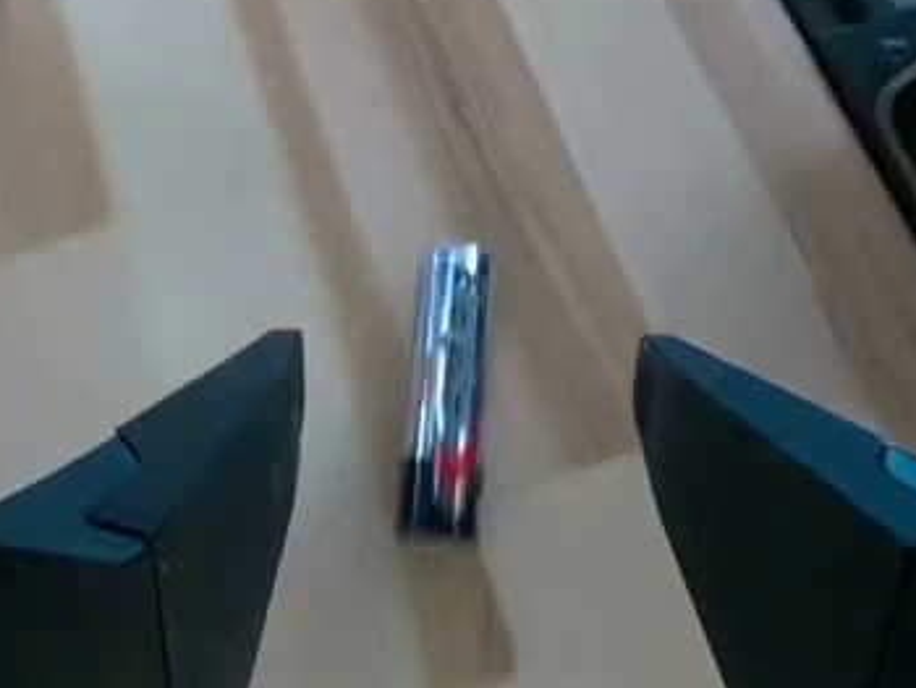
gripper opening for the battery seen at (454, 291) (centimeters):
1.2
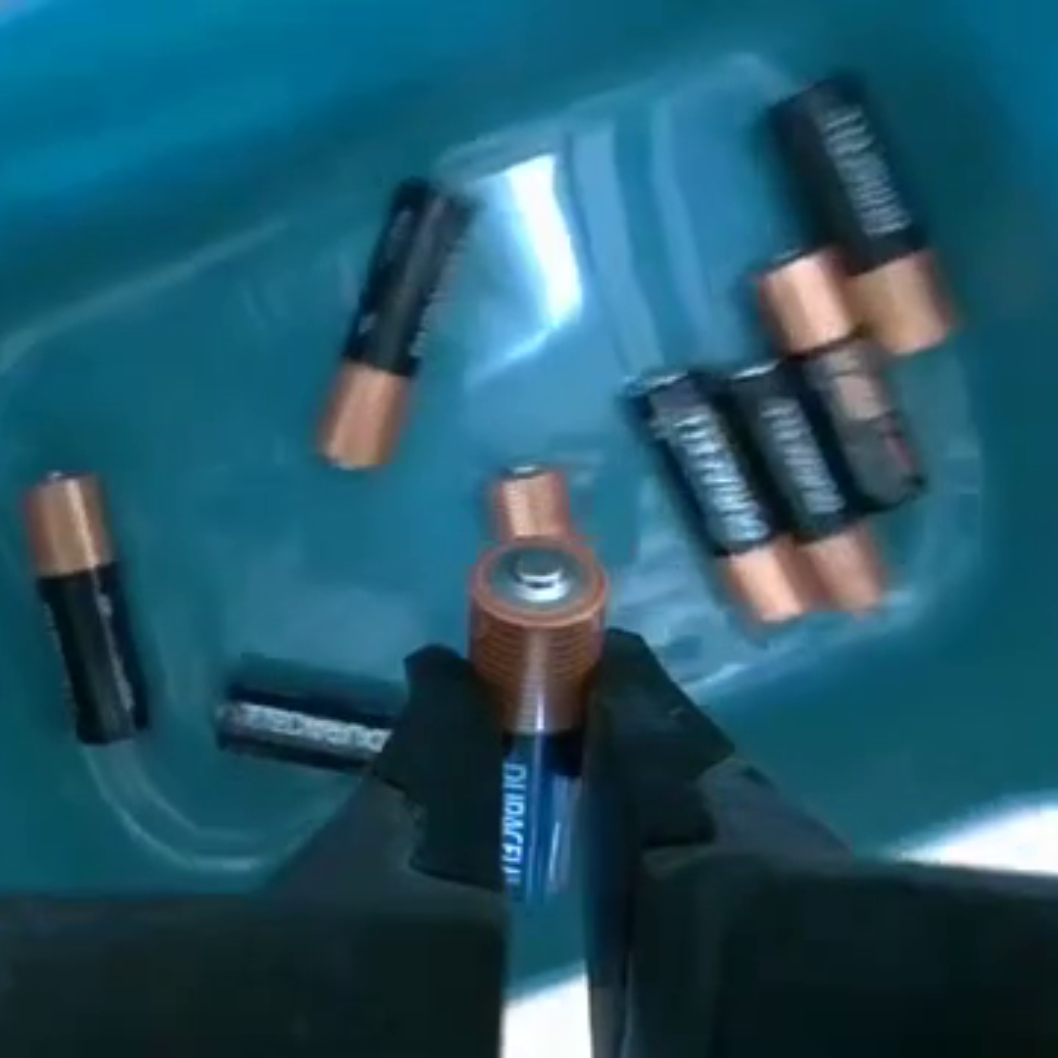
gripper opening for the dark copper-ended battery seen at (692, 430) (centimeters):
1.3
